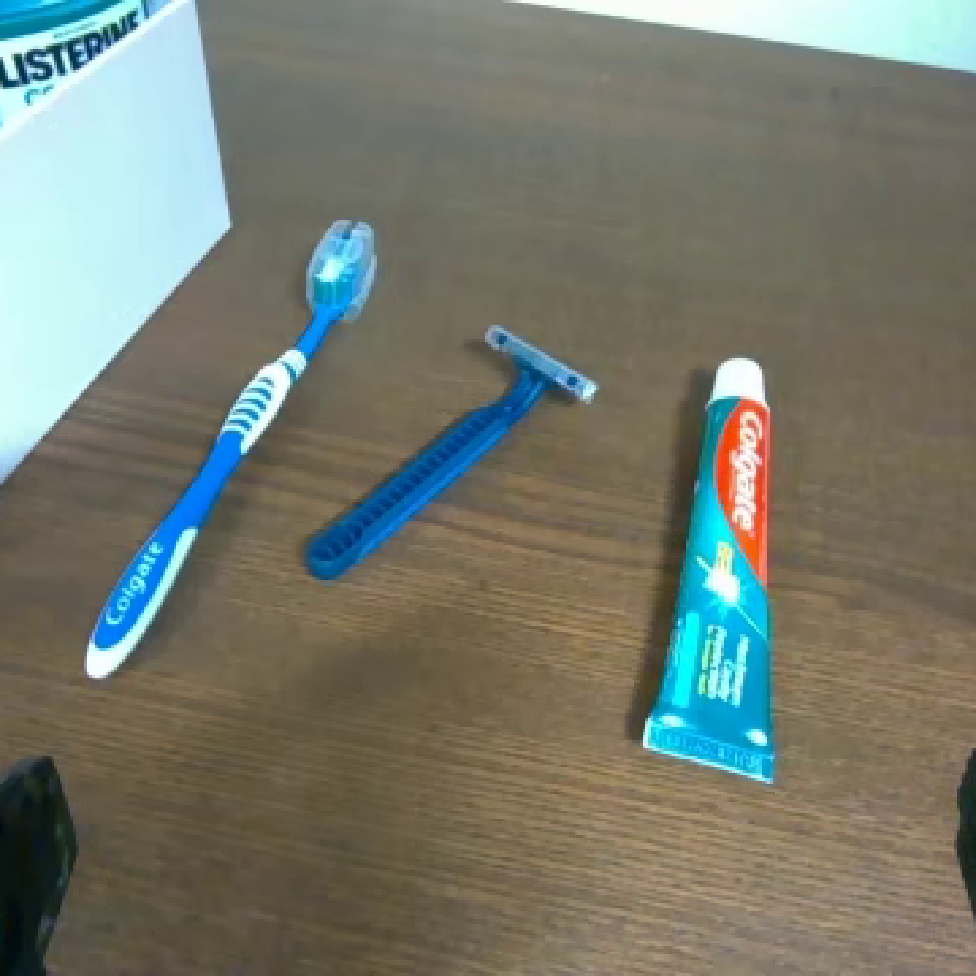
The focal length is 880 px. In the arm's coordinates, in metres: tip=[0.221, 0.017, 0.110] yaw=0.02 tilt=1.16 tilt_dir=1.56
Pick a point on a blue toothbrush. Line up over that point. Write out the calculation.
Blue toothbrush: pixel (342, 267)
Spot straight below the gripper: below the picture
Gap right in the picture ≈ -0.051 m
Gap up in the picture ≈ 0.240 m
Picture right, in the arm's axes = (cos(yaw), sin(yaw)) = (cos(0.02), sin(0.02)) = (1.000, 0.020)
Picture up, in the arm's axes = (-sin(yaw), cos(yaw)) = (-0.020, 1.000)
Move = gap right · picture right + gap up · picture up = -0.051 · (1.000, 0.020) + 0.240 · (-0.020, 1.000) = (-0.056, 0.239) m
Target = tip + move = (0.221, 0.017) + (-0.056, 0.239) = (0.165, 0.256) m
Distance to move = √((-0.056)² + 0.239²) = 0.245 m
Lined up before moving (within 0.02 m)? 0.245 ≥ 0.02, so no
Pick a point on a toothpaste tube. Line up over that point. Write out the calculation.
Toothpaste tube: pixel (708, 727)
Spot straight below the gripper: below the picture
Gap right in the picture ≈ 0.064 m
Gap up in the picture ≈ 0.069 m
Picture right, in the arm's axes = (cos(yaw), sin(yaw)) = (cos(0.02), sin(0.02)) = (1.000, 0.020)
Picture up, in the arm's axes = (-sin(yaw), cos(yaw)) = (-0.020, 1.000)
Move = gap right · picture right + gap up · picture up = 0.064 · (1.000, 0.020) + 0.069 · (-0.020, 1.000) = (0.063, 0.070) m
Target = tip + move = (0.221, 0.017) + (0.063, 0.070) = (0.284, 0.087) m
Distance to move = √(0.063² + 0.070²) = 0.094 m
Lined up before moving (within 0.02 m)? 0.094 ≥ 0.02, so no
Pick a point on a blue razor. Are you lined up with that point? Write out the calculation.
Blue razor: pixel (353, 538)
Spot straight below the gripper: below the picture
Gap right in the picture ≈ -0.034 m
Gap up in the picture ≈ 0.128 m
Picture right, in the arm's axes = (cos(yaw), sin(yaw)) = (cos(0.02), sin(0.02)) = (1.000, 0.020)
Picture up, in the arm's axes = (-sin(yaw), cos(yaw)) = (-0.020, 1.000)
Move = gap right · picture right + gap up · picture up = -0.034 · (1.000, 0.020) + 0.128 · (-0.020, 1.000) = (-0.037, 0.127) m
Target = tip + move = (0.221, 0.017) + (-0.037, 0.127) = (0.184, 0.144) m
Distance to move = √((-0.037)² + 0.127²) = 0.132 m
Lined up (within 0.02 m)? 0.132 ≥ 0.02, so no
